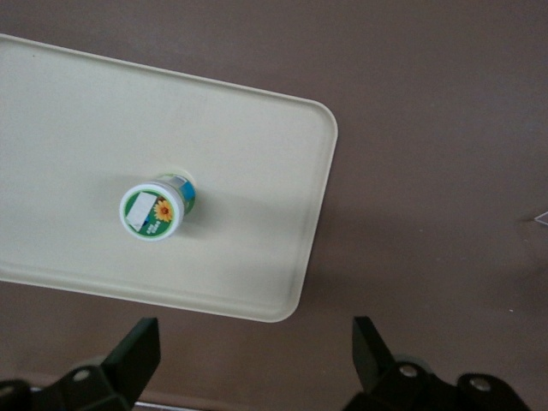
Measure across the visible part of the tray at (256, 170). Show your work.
Physical span ≈ 27.3 cm
Opposite edges: (123, 299), (171, 72)
Span in pixels = √((171 - 123)² + (299 - 72)²) = 232 px
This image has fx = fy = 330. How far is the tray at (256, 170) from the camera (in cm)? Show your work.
Distance = focal length × physical span / span in pixels = 330 × 27.3 / 232 = 38.8 cm
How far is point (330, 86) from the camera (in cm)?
36.0
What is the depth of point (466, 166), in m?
0.387
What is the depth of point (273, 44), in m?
0.348
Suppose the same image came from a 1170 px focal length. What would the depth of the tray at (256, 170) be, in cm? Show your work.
Distance = focal length × physical span / span in pixels = 1170 × 27.3 / 232 = 137.7 cm
